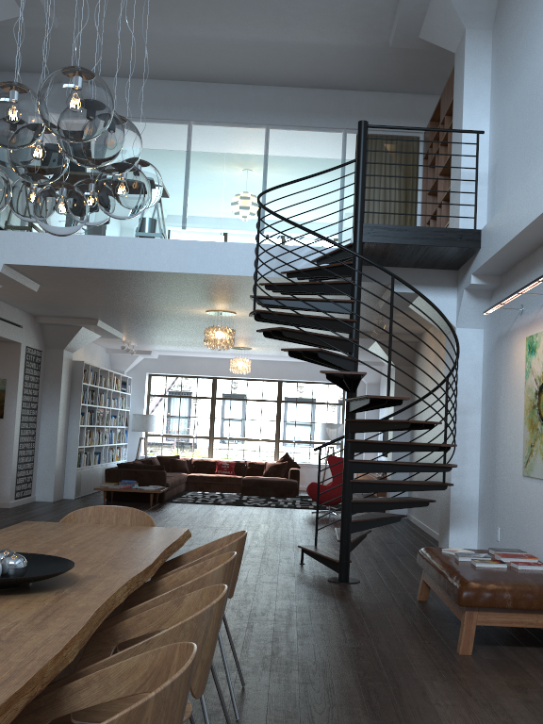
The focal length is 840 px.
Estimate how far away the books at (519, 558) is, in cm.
631.8
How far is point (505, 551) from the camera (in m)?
6.614
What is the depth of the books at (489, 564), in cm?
600.8
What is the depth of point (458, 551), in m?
6.572
